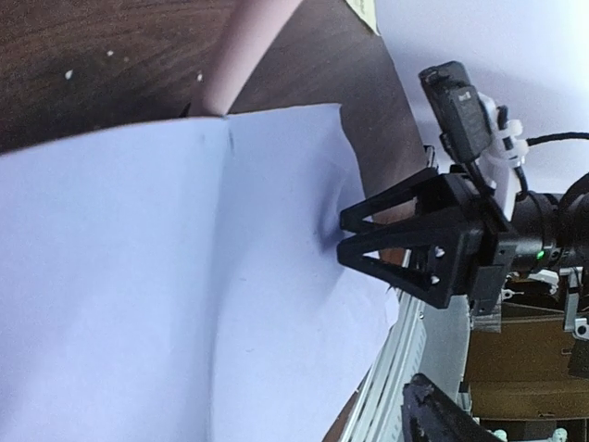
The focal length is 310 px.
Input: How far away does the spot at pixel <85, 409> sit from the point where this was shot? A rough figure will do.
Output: It's 8 centimetres away.
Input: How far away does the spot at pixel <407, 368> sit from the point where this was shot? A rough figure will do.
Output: It's 31 centimetres away.
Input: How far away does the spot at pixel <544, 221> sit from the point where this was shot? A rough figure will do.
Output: It's 16 centimetres away.
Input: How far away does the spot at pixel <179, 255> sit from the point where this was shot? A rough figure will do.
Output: It's 12 centimetres away.
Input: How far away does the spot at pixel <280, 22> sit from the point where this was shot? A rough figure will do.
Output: It's 6 centimetres away.
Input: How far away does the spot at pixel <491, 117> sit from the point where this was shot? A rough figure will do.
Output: It's 13 centimetres away.
